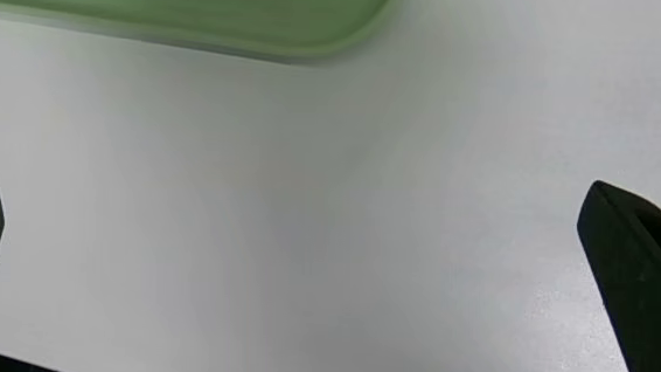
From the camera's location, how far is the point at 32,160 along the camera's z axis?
0.29 m

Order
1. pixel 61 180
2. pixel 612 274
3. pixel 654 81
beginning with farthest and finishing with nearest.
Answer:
pixel 61 180 > pixel 654 81 > pixel 612 274

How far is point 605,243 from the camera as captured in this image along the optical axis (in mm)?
129

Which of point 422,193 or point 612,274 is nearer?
point 612,274

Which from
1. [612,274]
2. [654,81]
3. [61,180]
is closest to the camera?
[612,274]

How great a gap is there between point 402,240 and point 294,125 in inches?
2.22

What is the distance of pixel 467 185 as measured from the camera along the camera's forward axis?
0.898 ft

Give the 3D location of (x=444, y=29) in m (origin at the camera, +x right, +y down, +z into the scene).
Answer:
(0.037, -0.052, 0.271)

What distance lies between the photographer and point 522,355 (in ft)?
0.91

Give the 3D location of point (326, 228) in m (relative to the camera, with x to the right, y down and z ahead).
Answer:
(-0.002, 0.016, 0.281)

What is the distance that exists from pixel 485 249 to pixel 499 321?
26 mm

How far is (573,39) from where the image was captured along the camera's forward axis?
26.7cm

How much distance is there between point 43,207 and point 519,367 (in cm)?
19.1

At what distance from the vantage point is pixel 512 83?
0.27 metres

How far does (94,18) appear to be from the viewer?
280mm

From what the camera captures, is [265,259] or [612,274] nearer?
[612,274]

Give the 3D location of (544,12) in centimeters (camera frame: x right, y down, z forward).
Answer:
(6.9, -5.6, 26.7)

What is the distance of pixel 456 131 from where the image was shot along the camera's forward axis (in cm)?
27.3

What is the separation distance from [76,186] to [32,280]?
45 millimetres

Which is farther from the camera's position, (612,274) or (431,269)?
(431,269)

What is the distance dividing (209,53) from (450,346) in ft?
0.45

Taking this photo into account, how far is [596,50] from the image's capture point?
26.6 centimetres

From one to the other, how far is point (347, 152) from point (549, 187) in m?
0.07
